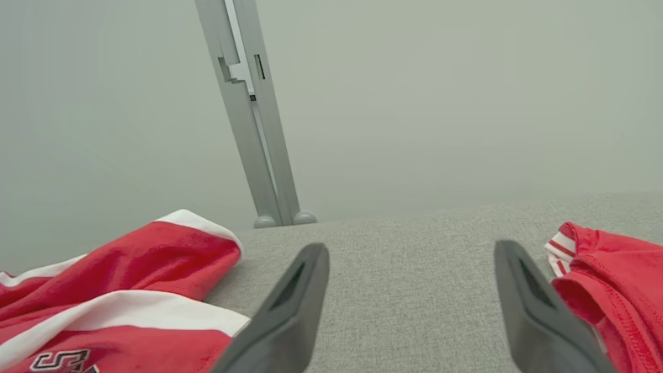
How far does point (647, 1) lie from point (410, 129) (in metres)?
0.385

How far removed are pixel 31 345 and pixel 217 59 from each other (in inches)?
19.43

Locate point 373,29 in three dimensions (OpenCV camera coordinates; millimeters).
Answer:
(63, -223, 610)

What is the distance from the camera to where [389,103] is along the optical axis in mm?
648

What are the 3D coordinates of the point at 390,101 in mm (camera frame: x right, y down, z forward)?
(94, -131, 647)

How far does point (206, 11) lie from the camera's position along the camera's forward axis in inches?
24.71

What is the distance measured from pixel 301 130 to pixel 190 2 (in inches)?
8.95

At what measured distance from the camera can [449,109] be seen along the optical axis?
25.22 inches

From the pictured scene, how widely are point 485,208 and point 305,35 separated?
1.235 ft

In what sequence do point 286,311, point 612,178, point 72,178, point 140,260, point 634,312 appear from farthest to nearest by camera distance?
point 72,178
point 612,178
point 140,260
point 634,312
point 286,311

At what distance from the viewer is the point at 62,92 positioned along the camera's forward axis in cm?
69.7

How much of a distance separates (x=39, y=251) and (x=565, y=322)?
0.944 metres

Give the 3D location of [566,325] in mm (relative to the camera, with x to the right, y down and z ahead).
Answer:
(44, 26, 71)

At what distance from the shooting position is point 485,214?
38.6 centimetres

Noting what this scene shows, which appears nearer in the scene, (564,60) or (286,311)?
(286,311)

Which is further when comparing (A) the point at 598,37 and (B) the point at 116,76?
(B) the point at 116,76

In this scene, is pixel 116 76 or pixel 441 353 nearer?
pixel 441 353

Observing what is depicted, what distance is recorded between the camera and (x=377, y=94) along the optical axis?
2.116ft

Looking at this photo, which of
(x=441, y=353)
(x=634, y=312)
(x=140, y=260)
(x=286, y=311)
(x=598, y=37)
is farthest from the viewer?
(x=598, y=37)

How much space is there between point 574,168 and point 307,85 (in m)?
0.458

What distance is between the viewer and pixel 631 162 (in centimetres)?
63.6

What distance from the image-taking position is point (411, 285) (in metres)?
0.293

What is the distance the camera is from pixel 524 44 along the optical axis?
1.934ft
